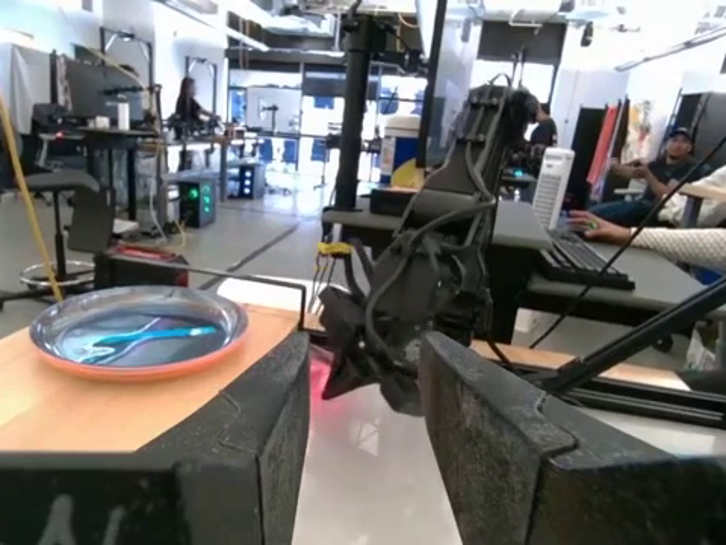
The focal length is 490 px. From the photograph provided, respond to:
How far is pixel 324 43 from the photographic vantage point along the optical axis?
508.4 centimetres

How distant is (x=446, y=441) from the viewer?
9.0cm

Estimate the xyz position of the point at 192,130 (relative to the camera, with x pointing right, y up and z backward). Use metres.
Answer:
(-1.710, 1.419, -4.789)

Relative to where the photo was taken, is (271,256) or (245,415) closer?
(245,415)

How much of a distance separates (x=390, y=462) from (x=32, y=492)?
1.649ft

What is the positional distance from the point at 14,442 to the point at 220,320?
17.6cm

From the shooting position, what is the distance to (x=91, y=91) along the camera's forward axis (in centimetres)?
354.1

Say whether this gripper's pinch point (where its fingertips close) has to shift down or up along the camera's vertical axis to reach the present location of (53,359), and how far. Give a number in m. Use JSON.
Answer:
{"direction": "down", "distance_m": 0.037}

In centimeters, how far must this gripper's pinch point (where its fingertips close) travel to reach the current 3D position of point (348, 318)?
37.0

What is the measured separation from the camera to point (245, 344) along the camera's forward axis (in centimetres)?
38.8

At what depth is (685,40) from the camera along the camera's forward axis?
5035 millimetres

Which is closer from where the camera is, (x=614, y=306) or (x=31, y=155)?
(x=614, y=306)

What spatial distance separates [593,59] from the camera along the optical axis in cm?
519.1

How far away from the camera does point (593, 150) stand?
5488mm

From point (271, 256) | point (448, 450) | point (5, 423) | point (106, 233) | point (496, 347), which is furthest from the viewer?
point (271, 256)

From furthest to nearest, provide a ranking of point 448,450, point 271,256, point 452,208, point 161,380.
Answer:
1. point 271,256
2. point 452,208
3. point 161,380
4. point 448,450

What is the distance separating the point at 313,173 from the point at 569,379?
15.532ft

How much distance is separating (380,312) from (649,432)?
1.316 feet

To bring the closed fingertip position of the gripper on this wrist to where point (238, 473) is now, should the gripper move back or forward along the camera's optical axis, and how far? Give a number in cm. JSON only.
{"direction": "back", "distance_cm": 5.7}

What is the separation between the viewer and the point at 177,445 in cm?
5.9

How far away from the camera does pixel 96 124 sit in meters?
3.492

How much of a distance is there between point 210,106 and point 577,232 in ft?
14.585

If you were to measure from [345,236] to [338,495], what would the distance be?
2.155 ft

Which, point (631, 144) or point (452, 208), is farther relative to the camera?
point (631, 144)

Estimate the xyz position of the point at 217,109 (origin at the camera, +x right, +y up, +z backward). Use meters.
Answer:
(-1.503, 1.670, -4.926)

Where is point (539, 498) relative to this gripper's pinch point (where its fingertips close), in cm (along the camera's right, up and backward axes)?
(2.0, -0.7, 4.9)

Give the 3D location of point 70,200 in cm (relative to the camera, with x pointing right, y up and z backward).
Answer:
(-196.1, 48.3, -311.7)
